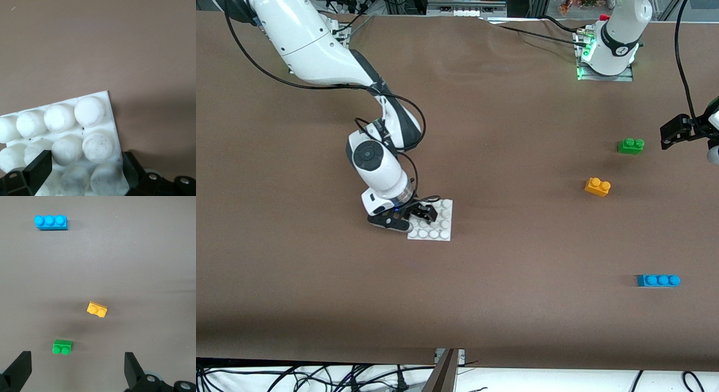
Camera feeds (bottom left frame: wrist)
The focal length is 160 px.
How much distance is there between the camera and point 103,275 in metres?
0.55

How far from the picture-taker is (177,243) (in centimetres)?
54.1

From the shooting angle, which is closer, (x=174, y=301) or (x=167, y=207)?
(x=167, y=207)

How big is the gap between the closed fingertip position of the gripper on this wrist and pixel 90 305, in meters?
0.36

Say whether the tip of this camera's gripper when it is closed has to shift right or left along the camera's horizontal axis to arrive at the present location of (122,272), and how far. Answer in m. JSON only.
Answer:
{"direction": "right", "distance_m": 0.104}

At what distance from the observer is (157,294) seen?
56.6 cm

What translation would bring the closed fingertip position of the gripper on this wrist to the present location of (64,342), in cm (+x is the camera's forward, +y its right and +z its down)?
(39.7, -10.1, 11.0)

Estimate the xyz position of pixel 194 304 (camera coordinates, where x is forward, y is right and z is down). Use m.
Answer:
(0.578, 0.340, 0.037)

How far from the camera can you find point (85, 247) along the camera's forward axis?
527mm

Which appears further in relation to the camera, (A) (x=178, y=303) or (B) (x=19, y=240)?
(A) (x=178, y=303)

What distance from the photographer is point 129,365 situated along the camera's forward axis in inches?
5.24

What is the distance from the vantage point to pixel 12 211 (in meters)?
0.50

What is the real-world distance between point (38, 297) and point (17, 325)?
0.14 meters

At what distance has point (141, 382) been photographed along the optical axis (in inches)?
4.15

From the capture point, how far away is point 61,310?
0.56m

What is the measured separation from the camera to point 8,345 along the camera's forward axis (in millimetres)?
569

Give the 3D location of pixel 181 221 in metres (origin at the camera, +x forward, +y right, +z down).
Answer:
(0.530, 0.270, -0.234)

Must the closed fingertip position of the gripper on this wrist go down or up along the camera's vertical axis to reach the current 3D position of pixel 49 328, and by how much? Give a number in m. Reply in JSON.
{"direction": "down", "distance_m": 0.060}

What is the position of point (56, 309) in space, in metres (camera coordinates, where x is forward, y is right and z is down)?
(0.556, -0.148, 0.053)

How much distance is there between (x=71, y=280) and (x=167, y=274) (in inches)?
13.05

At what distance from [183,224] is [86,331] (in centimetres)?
48.8

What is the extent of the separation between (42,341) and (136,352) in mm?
352

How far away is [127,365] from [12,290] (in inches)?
20.51

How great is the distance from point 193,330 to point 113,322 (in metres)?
0.29

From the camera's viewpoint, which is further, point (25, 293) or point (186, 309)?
point (186, 309)
